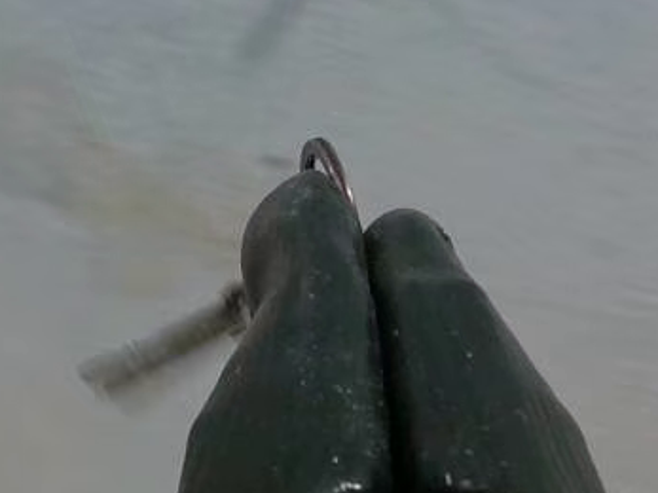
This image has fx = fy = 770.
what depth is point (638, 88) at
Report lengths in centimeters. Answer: approximately 19.4 centimeters
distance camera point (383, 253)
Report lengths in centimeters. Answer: approximately 8.6 centimeters
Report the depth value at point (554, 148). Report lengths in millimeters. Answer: approximately 205 millimeters
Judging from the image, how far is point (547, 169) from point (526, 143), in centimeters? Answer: approximately 0.9 centimeters
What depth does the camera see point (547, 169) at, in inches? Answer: approximately 8.2 inches
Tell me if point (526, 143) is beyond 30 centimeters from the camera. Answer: no
